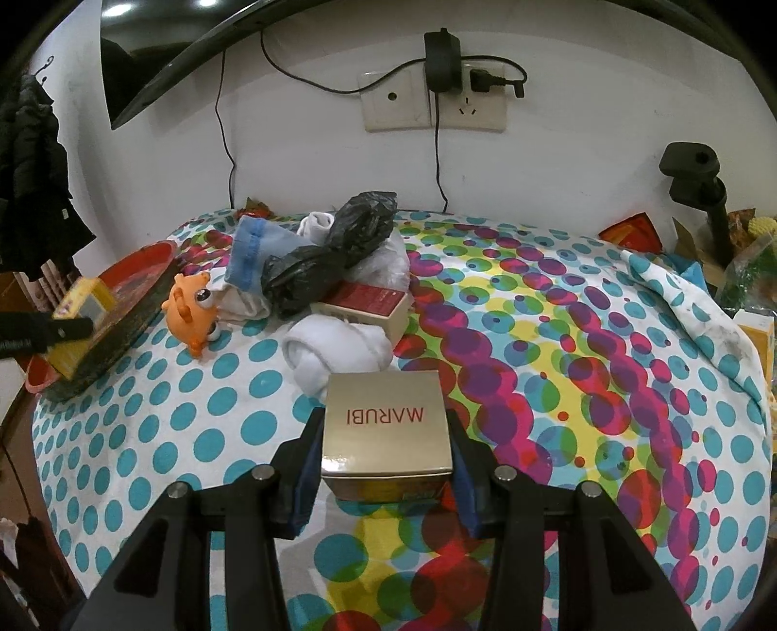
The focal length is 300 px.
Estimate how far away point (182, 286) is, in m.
0.202
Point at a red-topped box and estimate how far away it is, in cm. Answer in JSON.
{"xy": [370, 301], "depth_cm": 19.1}
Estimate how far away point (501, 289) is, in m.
0.233
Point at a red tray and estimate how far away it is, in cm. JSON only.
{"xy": [145, 262], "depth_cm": 39.8}
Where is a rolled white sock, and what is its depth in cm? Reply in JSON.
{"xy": [336, 348], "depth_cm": 14.1}
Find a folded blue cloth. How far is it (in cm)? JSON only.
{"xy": [252, 253], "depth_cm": 19.0}
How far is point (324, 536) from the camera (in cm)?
11.4
